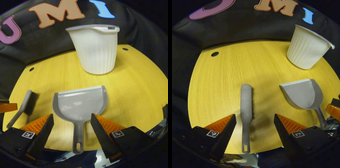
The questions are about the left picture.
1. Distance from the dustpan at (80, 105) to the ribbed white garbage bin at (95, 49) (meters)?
0.222 m
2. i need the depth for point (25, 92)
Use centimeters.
33.2 cm
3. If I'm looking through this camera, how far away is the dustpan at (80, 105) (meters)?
0.249 m
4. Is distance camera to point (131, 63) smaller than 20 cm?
no
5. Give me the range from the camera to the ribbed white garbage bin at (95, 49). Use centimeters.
23.1 cm
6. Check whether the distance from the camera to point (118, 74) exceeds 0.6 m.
no
